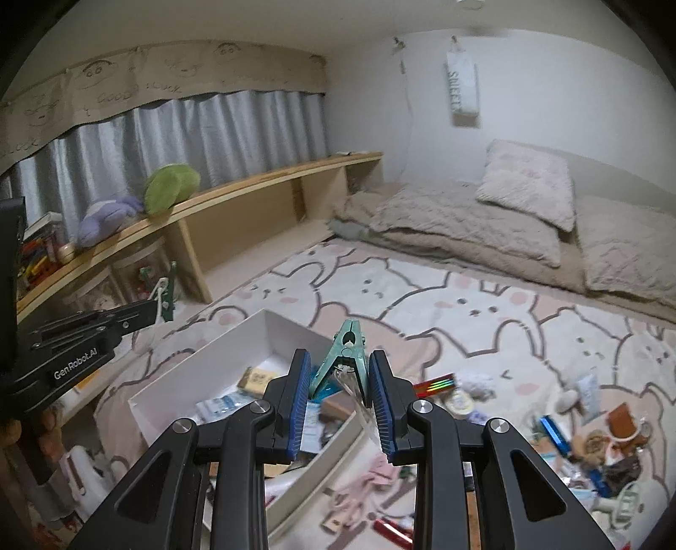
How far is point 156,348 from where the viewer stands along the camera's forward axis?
52.6 cm

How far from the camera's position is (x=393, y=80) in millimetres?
939

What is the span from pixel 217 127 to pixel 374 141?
779 millimetres

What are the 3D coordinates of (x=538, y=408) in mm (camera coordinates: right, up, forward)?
(344, -201, 322)

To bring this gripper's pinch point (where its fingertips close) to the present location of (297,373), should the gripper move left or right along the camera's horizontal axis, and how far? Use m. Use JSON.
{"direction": "left", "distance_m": 0.018}

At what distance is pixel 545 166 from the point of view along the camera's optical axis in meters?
0.654

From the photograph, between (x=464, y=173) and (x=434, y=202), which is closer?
(x=434, y=202)

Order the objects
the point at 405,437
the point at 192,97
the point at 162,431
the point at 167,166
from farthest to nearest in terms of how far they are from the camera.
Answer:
1. the point at 192,97
2. the point at 167,166
3. the point at 162,431
4. the point at 405,437

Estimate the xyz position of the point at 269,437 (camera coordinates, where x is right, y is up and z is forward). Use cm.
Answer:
(-2.1, -4.3, 6.7)

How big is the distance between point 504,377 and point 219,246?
0.974 m

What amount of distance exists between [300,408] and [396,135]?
1.336 metres

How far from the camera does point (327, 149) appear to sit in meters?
1.346

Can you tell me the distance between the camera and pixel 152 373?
466 millimetres

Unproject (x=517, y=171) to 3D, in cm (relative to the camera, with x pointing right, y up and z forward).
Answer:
(63.4, 42.9, 70.6)

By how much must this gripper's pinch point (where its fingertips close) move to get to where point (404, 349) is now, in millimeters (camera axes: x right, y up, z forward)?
(132, -83, 397)

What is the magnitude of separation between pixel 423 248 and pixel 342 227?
0.336 meters

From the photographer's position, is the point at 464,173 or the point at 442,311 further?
the point at 464,173

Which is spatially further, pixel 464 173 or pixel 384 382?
pixel 464 173

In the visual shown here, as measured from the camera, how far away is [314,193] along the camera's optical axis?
1140mm

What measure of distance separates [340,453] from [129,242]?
23.25 inches

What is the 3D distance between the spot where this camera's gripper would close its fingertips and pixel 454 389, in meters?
0.340

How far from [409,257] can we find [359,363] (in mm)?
766

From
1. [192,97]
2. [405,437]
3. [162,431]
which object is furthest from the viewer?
[192,97]

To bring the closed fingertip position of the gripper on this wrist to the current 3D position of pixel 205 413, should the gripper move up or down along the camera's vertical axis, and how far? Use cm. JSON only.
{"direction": "down", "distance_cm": 16.4}

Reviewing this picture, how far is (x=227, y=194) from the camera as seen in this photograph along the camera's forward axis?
62.1cm

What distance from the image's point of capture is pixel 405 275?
759 millimetres

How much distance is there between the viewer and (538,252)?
2.062 ft
